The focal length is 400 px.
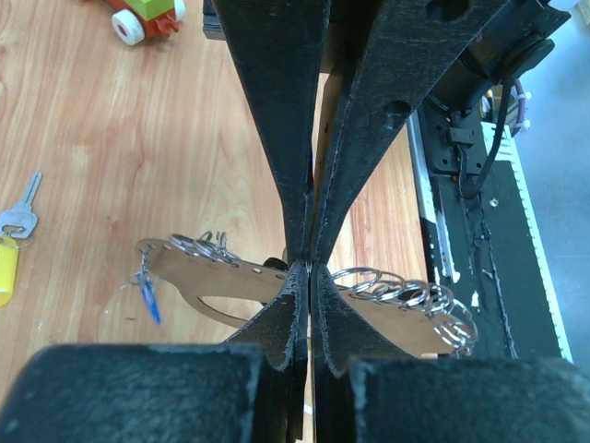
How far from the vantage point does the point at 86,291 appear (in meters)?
0.286

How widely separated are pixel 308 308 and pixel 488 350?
0.300 meters

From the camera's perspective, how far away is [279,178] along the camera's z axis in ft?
0.395

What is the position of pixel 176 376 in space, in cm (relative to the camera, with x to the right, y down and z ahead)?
(-1.0, 1.3, 3.3)

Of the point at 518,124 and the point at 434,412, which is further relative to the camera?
the point at 518,124

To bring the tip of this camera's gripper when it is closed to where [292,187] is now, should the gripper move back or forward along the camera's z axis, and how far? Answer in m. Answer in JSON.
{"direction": "back", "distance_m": 0.026}

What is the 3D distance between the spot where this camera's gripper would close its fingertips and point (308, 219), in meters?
0.026

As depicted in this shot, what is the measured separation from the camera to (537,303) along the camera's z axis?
363mm

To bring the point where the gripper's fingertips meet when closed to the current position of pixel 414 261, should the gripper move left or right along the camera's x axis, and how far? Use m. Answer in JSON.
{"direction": "right", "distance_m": 0.102}

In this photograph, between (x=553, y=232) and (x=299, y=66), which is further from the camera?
(x=553, y=232)

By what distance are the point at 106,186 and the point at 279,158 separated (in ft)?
0.813

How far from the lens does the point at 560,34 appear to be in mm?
539

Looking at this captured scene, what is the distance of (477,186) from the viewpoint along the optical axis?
38.6 cm

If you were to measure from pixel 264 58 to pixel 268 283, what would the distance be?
4.36 inches

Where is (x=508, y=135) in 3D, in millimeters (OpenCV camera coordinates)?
(243, -98, 442)

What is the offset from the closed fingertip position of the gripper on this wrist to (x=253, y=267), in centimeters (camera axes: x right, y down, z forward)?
(-2.4, 0.1, 2.6)

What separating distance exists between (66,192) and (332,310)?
0.924ft

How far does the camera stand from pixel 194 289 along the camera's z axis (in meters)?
0.179

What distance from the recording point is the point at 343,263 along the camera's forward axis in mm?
338

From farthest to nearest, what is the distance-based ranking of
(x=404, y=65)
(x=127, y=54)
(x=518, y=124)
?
(x=518, y=124) → (x=127, y=54) → (x=404, y=65)

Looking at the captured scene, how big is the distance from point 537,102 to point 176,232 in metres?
0.449

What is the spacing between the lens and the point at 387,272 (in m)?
0.334

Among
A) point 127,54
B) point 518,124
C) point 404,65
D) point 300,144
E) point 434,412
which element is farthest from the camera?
point 518,124

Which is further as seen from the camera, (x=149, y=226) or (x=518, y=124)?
(x=518, y=124)

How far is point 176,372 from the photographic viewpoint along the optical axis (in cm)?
3.4

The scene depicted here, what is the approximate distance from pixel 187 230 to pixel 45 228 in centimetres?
9.9

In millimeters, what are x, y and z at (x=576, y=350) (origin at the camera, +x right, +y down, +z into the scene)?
(263, 120, 355)
